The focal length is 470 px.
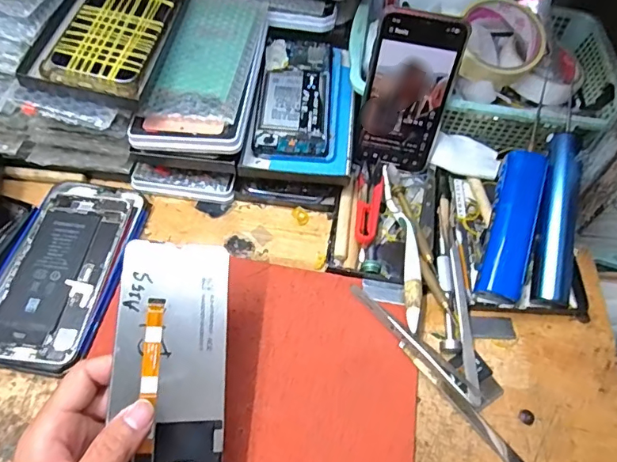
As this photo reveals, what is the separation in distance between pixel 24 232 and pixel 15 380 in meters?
0.129

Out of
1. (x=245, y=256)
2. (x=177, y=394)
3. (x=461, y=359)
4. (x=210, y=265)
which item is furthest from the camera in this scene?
(x=245, y=256)

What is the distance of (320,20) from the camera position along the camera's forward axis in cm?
49.5

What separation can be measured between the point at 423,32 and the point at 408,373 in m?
0.279

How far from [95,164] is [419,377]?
348mm

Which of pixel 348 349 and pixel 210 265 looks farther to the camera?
pixel 348 349

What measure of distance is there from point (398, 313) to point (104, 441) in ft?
0.759

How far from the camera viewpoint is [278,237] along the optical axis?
43.7 centimetres

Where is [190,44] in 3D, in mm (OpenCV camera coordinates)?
(-112, -177, 448)

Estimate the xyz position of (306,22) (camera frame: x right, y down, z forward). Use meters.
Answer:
(-0.002, -0.219, 0.495)

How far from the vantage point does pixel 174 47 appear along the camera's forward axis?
44.8 cm

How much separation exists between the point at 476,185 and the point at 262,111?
0.220m

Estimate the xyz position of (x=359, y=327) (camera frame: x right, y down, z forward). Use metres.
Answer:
(0.042, 0.079, 0.386)

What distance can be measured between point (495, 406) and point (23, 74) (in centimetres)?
45.6

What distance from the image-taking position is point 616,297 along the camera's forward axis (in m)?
0.511

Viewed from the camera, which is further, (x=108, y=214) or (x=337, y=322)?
(x=108, y=214)

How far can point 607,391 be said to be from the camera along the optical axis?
0.369 metres

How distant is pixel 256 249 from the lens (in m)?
0.430

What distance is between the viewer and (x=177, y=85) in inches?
16.64

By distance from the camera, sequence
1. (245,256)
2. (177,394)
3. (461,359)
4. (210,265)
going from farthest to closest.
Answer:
(245,256), (461,359), (210,265), (177,394)

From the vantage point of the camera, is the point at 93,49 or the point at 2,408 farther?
the point at 93,49

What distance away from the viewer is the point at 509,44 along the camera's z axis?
510 mm

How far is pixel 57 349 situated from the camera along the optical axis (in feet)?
1.186
